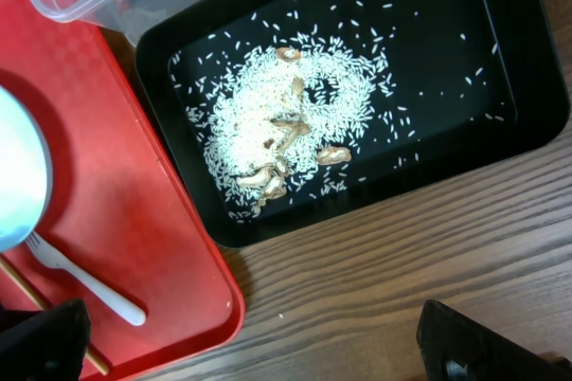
the red tray at (121,222) horizontal side vs hand: left
the white fork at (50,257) L/R of the gripper: left
the black tray at (460,144) offset from gripper (L/R) (millimeters; positive means right): 165
